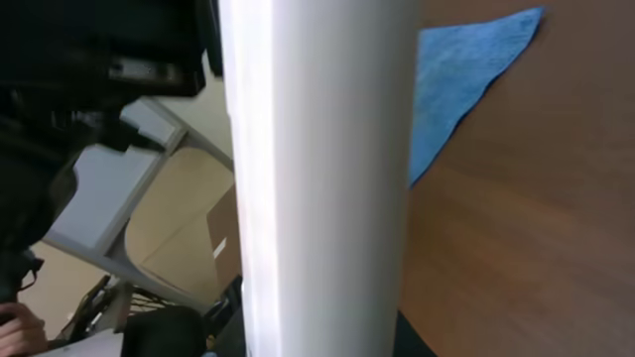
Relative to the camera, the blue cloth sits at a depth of 49.6 centimeters.
